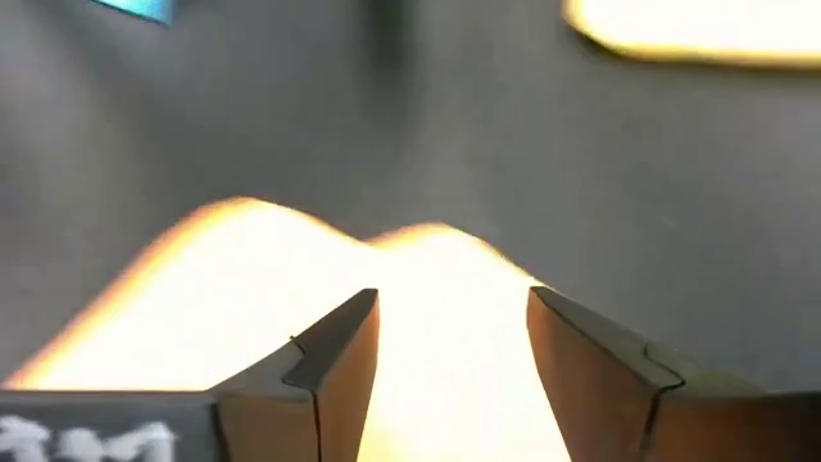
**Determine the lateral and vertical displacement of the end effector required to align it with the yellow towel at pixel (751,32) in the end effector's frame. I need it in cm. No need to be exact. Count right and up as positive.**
(+14, +7)

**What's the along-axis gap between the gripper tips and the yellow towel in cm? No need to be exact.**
10

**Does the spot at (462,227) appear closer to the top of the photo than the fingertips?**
yes

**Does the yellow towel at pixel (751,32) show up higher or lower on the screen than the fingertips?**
higher

